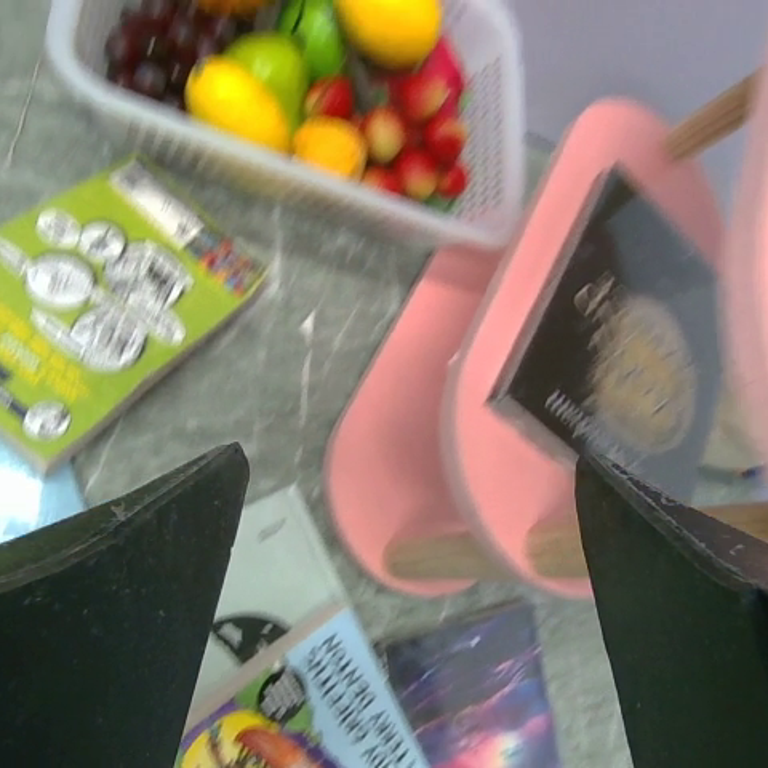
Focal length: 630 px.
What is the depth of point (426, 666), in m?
0.474
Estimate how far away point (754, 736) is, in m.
0.070
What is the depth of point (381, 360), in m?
0.513
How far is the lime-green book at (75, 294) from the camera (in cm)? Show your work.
Actual size ~ 13.1 cm
Endpoints: (12, 221), (151, 383)
Apparent size = sqrt((151 - 12)**2 + (383 - 221)**2) = 213 px
Depth = focal length * actual size / apparent size = 630 * 13.1 / 213 = 38.7 cm
